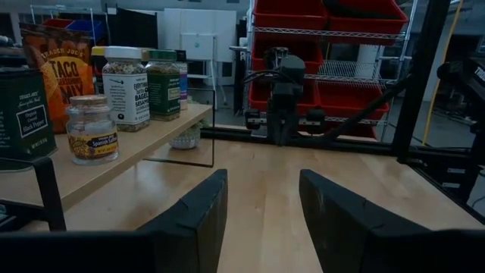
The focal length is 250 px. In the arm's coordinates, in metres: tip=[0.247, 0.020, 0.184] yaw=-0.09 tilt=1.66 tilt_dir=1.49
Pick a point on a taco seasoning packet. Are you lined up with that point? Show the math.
Taco seasoning packet: at (56, 46)
Where the gripper would land if lowered vertically: below the image
Error right in the image ≈ -0.231 m
Error up in the image ≈ 0.195 m
Image right, in the arm's axes = (cos(yaw), sin(yaw)) = (cos(-0.09), sin(-0.09)) = (0.996, -0.090)
Image up, in the arm's axes = (-sin(yaw), cos(yaw)) = (0.090, 0.996)
Move = error right × image right + error up × image up = -0.231 × (0.996, -0.090) + 0.195 × (0.090, 0.996) = (-0.213, 0.215) m
Goal = tip + move = (0.247, 0.020) + (-0.213, 0.215) = (0.034, 0.235) m
Length of the move = √((-0.213)² + 0.215²) = 0.303 m
Lined up (within 0.02 m)? 0.303 ≥ 0.02, so no
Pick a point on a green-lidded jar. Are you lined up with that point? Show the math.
Green-lidded jar: at (162, 68)
Where the gripper would land if lowered vertically: below the image
Error right in the image ≈ -0.131 m
Error up in the image ≈ 0.266 m
Image right, in the arm's axes = (cos(yaw), sin(yaw)) = (cos(-0.09), sin(-0.09)) = (0.996, -0.090)
Image up, in the arm's axes = (-sin(yaw), cos(yaw)) = (0.090, 0.996)
Move = error right × image right + error up × image up = -0.131 × (0.996, -0.090) + 0.266 × (0.090, 0.996) = (-0.107, 0.277) m
Goal = tip + move = (0.247, 0.020) + (-0.107, 0.277) = (0.140, 0.297) m
Length of the move = √((-0.107)² + 0.277²) = 0.297 m
Lined up (within 0.02 m)? 0.297 ≥ 0.02, so no
